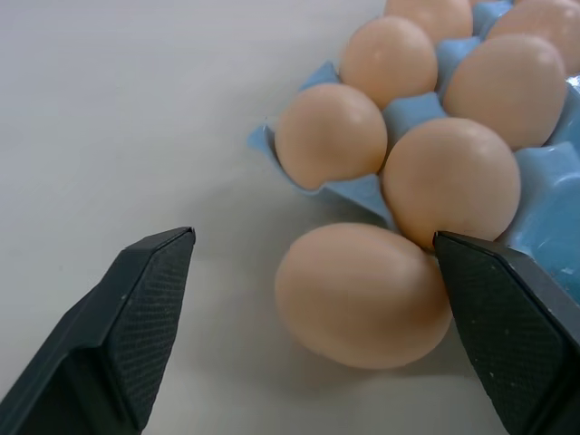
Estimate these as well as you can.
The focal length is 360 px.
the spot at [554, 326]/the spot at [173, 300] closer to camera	spot at [554, 326]
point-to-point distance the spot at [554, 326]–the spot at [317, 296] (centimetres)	4.8
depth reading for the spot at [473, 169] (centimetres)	9.6
